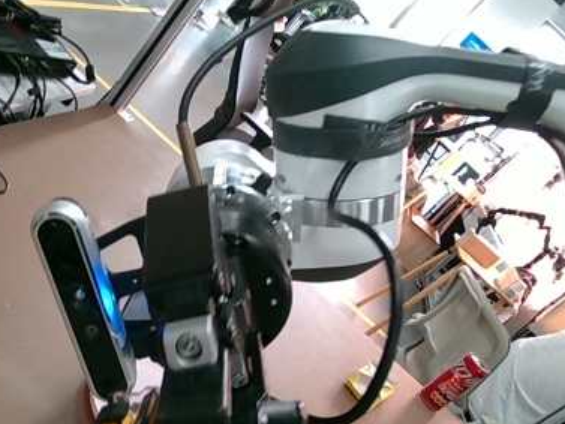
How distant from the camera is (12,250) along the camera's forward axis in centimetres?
73.2

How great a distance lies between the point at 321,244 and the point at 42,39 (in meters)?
0.96

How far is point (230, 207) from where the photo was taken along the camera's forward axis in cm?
39.2

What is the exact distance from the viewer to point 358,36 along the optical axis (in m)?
0.43

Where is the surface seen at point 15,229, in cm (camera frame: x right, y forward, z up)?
(-36.9, 77.0, -2.4)

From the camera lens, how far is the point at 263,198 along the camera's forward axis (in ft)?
1.44

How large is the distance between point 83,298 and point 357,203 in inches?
8.77

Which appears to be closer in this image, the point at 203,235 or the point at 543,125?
the point at 203,235

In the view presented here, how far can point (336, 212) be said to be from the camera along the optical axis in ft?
1.51

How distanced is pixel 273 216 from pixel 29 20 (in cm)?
97.2

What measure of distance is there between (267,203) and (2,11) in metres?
0.93

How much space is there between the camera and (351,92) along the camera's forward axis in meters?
0.42

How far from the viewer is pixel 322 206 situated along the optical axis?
0.47m

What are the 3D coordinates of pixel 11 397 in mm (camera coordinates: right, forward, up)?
(-283, 571, -194)

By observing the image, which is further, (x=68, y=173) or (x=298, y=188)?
(x=68, y=173)

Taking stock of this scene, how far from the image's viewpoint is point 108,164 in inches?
43.19

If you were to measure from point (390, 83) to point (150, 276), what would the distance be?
225 mm

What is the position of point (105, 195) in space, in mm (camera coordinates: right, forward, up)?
(-313, 1003, 29)

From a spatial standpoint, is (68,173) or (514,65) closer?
(514,65)

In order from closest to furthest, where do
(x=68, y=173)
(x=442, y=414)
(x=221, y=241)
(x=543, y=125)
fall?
(x=221, y=241)
(x=543, y=125)
(x=68, y=173)
(x=442, y=414)

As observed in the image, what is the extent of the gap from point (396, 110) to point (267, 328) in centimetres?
18.3

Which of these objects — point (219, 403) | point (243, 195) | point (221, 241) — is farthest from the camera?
point (243, 195)

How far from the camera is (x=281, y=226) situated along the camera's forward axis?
0.45m
